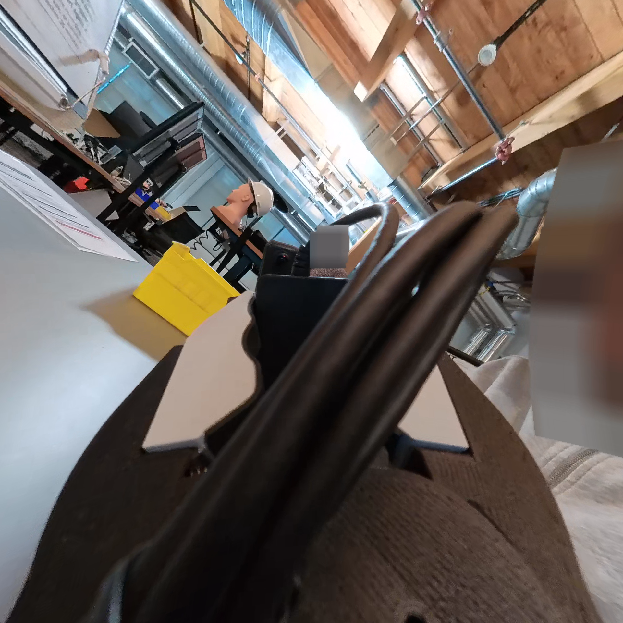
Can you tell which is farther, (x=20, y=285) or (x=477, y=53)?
(x=477, y=53)

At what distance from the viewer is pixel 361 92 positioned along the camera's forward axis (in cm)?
267.9

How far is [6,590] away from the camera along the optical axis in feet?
0.295

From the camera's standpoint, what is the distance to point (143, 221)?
332.7 cm

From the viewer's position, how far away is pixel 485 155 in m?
2.265

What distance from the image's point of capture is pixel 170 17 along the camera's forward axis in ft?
12.875

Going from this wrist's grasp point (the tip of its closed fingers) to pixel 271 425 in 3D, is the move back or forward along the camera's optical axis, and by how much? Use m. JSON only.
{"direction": "back", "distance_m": 0.098}

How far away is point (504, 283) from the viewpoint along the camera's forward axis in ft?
9.849

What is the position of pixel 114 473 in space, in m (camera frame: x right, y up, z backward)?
(-0.042, -0.035, -0.056)

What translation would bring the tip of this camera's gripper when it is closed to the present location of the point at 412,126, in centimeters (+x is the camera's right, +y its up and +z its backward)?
(112.4, 205.1, -275.9)

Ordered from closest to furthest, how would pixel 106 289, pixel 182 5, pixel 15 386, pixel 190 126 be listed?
pixel 15 386 → pixel 106 289 → pixel 190 126 → pixel 182 5

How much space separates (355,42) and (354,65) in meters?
0.203

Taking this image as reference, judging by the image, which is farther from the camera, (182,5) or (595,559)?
(182,5)

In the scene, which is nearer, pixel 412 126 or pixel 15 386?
pixel 15 386

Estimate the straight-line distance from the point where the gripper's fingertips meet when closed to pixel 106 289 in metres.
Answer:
0.344

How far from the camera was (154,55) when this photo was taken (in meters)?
4.591

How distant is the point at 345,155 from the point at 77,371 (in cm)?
467.2

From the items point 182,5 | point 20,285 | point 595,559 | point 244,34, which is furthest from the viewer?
point 182,5

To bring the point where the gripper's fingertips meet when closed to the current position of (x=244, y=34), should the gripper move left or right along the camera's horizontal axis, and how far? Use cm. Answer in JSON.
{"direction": "left", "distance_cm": 94.5}

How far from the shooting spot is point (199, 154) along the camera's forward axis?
4.457ft

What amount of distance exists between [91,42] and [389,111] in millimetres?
3645

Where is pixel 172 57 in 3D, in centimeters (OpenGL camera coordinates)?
(-237.7, 435.7, -448.0)

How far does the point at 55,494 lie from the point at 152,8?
249.29 inches

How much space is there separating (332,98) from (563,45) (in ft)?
5.428

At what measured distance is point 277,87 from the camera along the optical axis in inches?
153.67

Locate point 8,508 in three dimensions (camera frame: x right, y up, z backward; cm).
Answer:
(-12.4, -8.1, -10.7)

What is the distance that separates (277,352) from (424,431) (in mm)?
69
